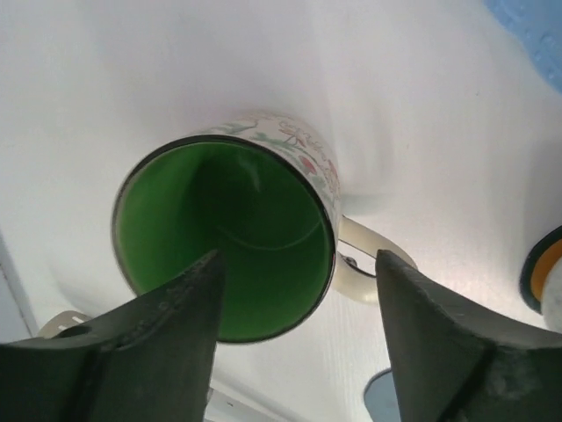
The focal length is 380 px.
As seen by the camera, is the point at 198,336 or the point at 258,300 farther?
the point at 258,300

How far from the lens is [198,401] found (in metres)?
0.111

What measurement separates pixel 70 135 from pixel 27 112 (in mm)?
34

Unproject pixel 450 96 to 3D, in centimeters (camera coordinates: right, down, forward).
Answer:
(10.7, -7.2, 23.0)

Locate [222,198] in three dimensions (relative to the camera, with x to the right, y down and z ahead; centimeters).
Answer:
(-4.1, -0.9, 27.0)

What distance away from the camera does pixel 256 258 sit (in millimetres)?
255

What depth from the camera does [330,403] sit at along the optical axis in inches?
12.86

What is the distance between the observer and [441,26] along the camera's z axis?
0.716ft

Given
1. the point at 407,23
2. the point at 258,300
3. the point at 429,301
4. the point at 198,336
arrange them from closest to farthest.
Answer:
1. the point at 429,301
2. the point at 198,336
3. the point at 258,300
4. the point at 407,23

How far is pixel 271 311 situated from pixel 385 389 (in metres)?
0.185

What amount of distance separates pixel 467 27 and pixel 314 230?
157 mm

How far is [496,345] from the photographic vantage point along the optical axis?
2.16 inches

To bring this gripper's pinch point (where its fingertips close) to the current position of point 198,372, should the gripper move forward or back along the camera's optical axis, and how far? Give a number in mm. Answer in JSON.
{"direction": "back", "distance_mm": 38}

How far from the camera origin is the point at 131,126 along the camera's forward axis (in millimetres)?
273

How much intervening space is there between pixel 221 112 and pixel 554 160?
0.723 ft

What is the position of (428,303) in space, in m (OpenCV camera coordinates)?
(0.035, 0.022, 0.086)

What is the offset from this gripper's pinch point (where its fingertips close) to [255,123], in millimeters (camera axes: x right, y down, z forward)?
(-22, -67, 63)

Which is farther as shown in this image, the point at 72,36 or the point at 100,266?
the point at 100,266

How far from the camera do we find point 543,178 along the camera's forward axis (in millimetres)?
235

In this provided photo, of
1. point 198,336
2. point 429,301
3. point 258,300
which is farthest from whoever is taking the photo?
point 258,300

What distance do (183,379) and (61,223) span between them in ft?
0.863

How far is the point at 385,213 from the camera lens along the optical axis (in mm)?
262

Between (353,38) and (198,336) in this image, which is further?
(353,38)

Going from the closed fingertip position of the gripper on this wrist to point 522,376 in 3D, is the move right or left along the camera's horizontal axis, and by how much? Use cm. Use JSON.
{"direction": "right", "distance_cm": 2.5}

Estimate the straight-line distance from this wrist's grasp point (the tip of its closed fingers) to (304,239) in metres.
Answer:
0.116

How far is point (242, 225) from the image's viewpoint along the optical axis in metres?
0.274

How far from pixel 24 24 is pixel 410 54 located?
10.03 inches
